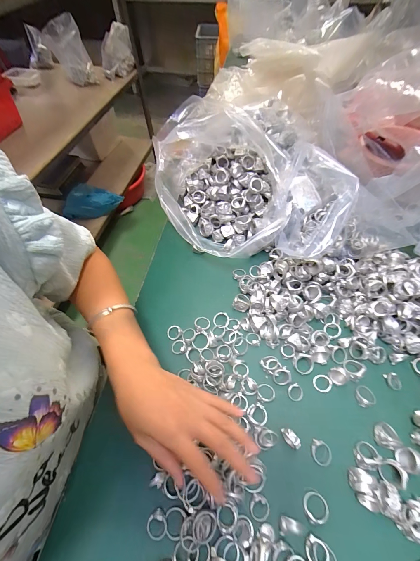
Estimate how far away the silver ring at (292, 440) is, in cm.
29.0
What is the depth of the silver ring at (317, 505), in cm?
26.0
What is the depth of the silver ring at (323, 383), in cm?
32.9
